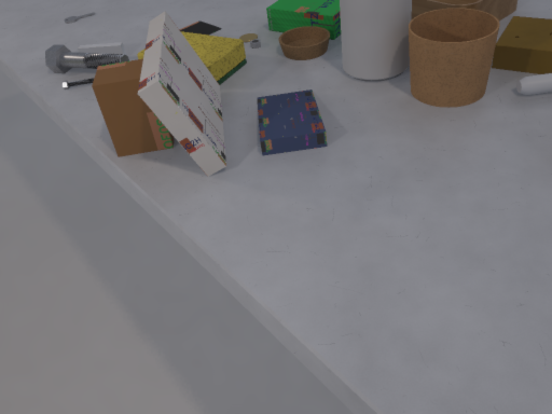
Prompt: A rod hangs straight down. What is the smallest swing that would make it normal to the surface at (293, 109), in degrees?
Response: 8

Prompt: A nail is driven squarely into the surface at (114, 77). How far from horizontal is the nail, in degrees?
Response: 89

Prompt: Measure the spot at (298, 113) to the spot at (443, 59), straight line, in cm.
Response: 14

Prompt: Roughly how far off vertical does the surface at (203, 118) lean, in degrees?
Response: 23

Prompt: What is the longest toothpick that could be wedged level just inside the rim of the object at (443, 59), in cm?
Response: 8

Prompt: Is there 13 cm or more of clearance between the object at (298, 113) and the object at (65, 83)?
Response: yes

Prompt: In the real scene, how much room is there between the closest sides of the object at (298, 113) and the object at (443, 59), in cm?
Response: 10

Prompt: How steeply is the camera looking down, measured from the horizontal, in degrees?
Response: 39

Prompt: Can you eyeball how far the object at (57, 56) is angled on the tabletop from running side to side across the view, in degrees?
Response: 20

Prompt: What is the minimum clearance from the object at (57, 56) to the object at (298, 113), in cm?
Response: 19

